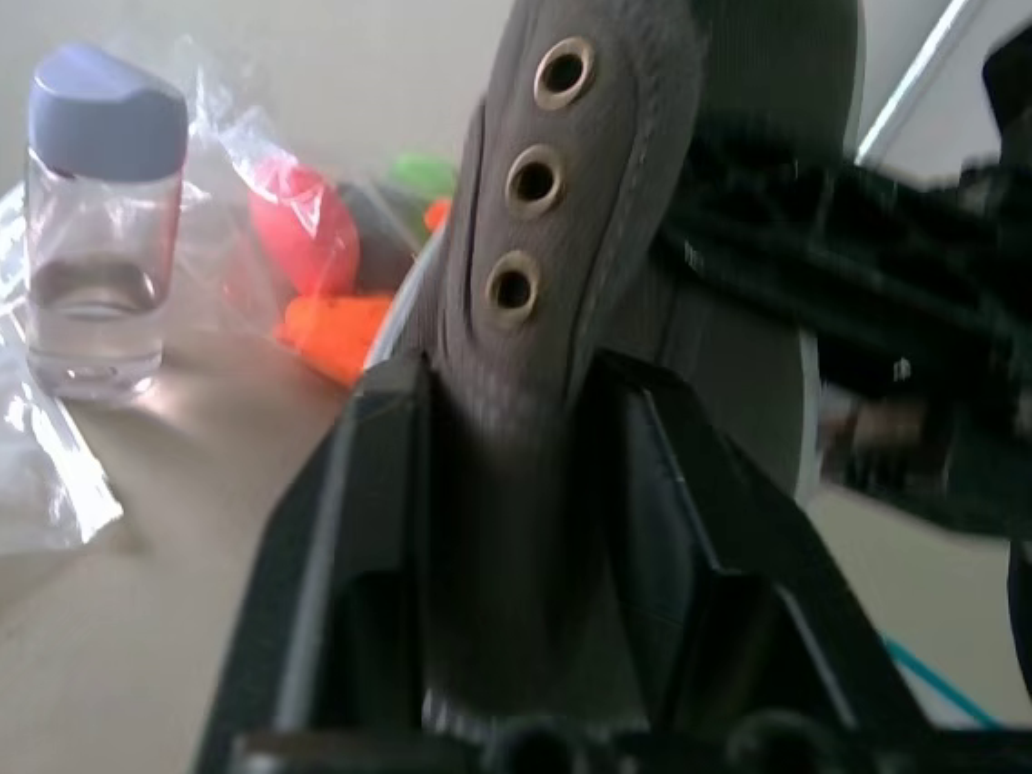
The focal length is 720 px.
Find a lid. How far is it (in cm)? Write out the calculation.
Location: (106, 120)
Endpoints: (98, 179), (118, 61)
Size in the image = √((118 − 98)² + (179 − 61)²) = 120 px
True size ≈ 4.1 cm
Depth = focal length × true size ÷ size in the image = 720 × 4.1 ÷ 120 = 24.6 cm
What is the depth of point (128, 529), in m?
0.277
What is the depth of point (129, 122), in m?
0.246
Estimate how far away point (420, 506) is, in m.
0.064
